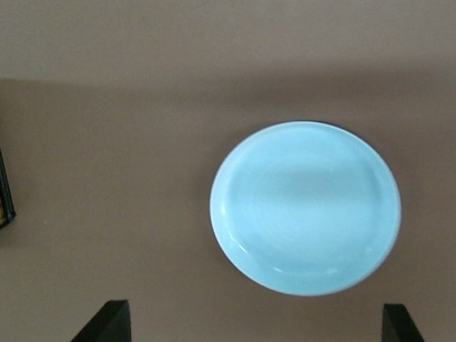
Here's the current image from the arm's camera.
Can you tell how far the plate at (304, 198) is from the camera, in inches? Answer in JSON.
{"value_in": 17.0}
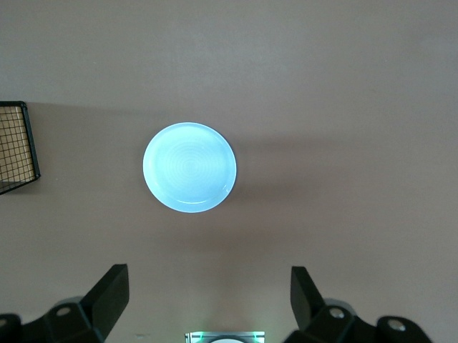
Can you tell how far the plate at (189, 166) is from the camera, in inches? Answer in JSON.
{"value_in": 22.1}
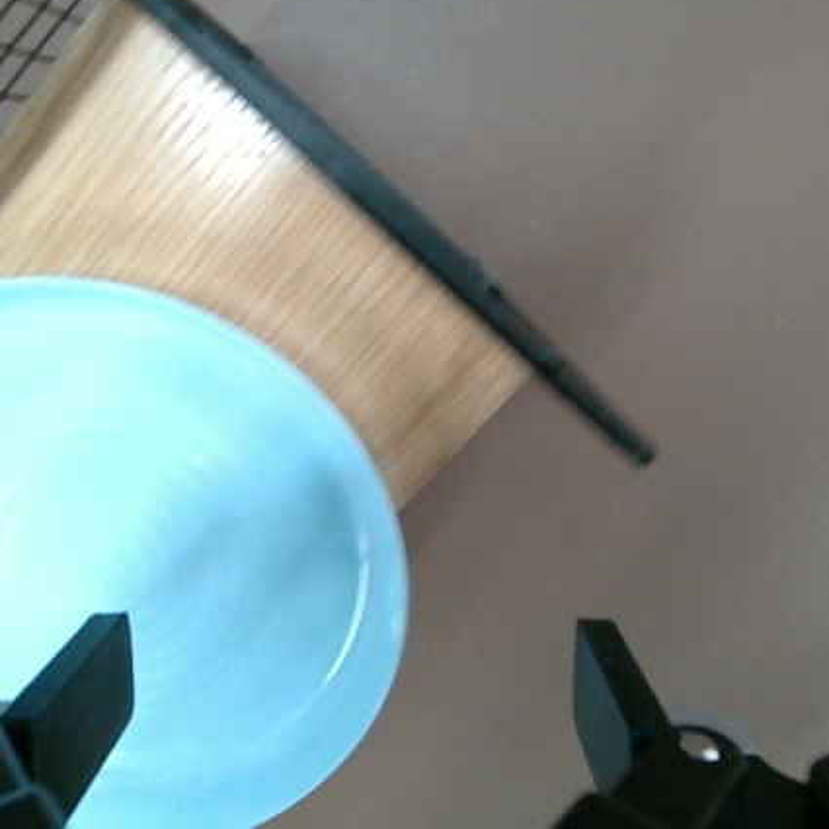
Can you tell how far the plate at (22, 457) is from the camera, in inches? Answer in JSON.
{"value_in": 8.4}
